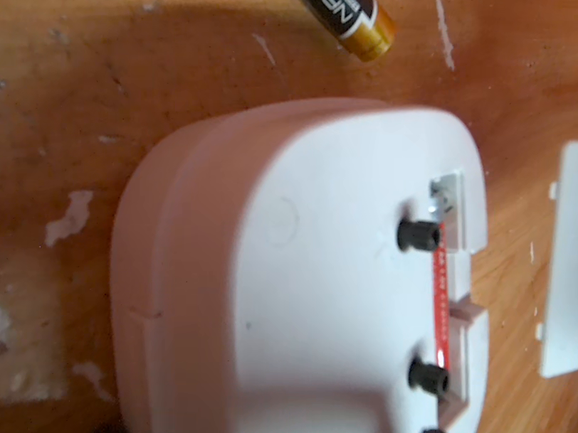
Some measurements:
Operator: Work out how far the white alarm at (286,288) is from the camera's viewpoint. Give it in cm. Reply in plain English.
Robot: 7.8 cm or so.
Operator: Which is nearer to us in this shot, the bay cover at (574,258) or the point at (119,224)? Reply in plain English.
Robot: Looks like the point at (119,224).
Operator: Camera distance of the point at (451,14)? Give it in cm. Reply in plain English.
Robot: Roughly 18.8 cm.
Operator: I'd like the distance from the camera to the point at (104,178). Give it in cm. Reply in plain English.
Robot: Roughly 9.2 cm.
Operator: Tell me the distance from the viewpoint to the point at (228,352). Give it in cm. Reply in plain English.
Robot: Around 7.3 cm.
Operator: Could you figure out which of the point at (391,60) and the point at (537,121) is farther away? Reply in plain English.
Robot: Looks like the point at (537,121).
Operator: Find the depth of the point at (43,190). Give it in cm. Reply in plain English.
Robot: 8.4 cm, roughly.
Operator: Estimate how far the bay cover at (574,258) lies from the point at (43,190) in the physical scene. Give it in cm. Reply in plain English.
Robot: I'd say 13.5 cm.
